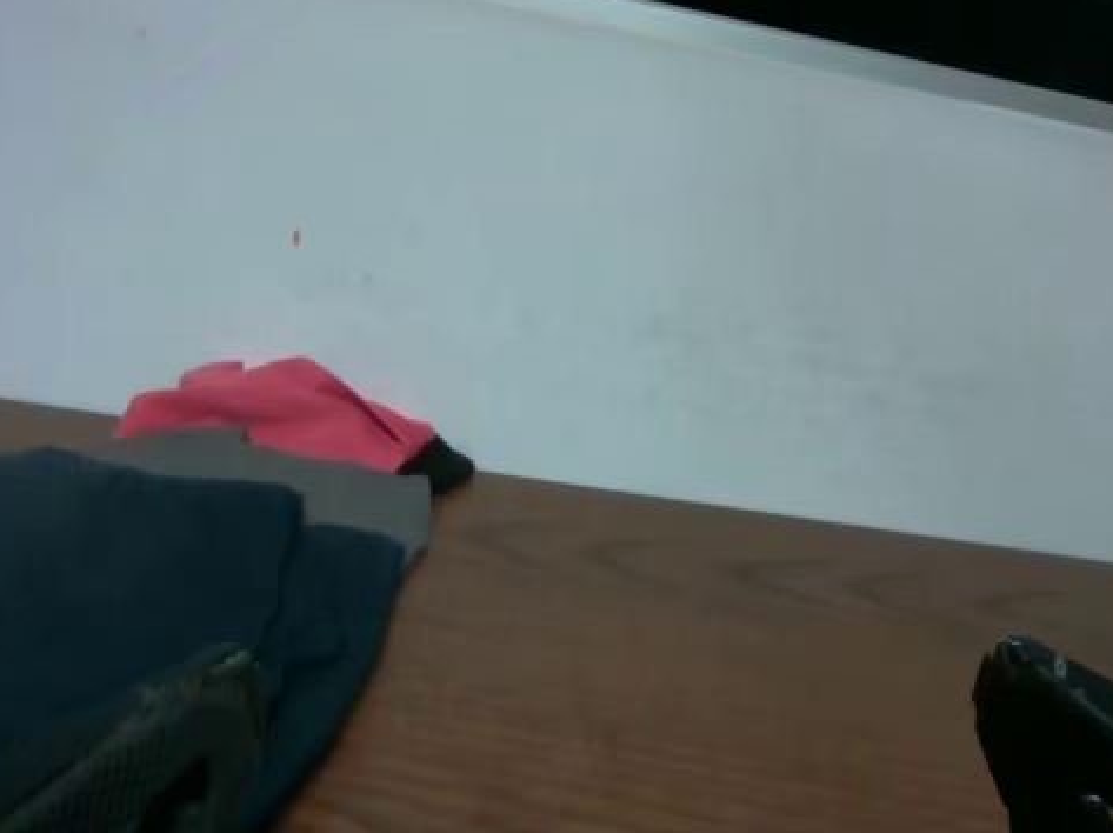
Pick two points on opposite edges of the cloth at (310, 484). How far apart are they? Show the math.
Real size ≈ 18.7 cm
Endpoints: (160, 435), (428, 523)
Size in the image = √((428 - 160)² + (523 - 435)²) = 282 px
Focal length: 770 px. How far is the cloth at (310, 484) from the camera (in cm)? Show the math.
Depth = focal length · real size / size in the image = 770 · 18.7 / 282 = 51.1 cm
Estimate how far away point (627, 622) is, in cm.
48.8
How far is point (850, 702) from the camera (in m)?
0.457
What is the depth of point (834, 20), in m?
0.565
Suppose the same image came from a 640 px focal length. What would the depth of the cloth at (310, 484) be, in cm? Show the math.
Depth = focal length · real size / size in the image = 640 · 18.7 / 282 = 42.4 cm
